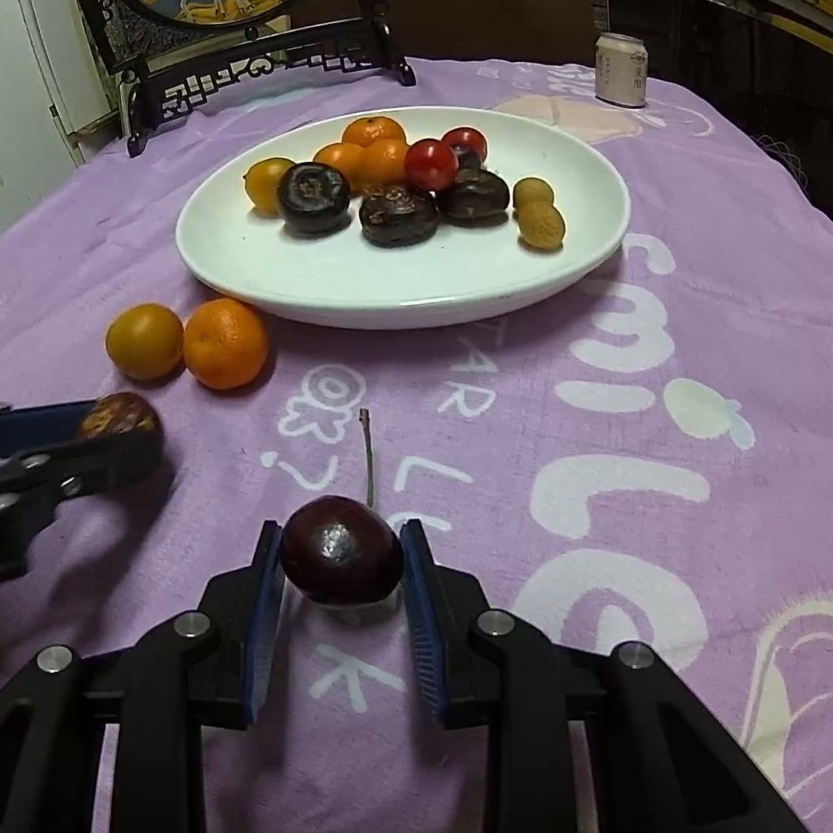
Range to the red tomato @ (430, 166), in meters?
That's 0.213 meters.

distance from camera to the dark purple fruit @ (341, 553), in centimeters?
Around 10.6 centimeters.

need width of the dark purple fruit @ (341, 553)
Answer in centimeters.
It measures about 2.9 centimeters.

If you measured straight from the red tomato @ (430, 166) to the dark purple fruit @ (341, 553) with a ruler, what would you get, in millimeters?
Around 196 millimeters, point to point.

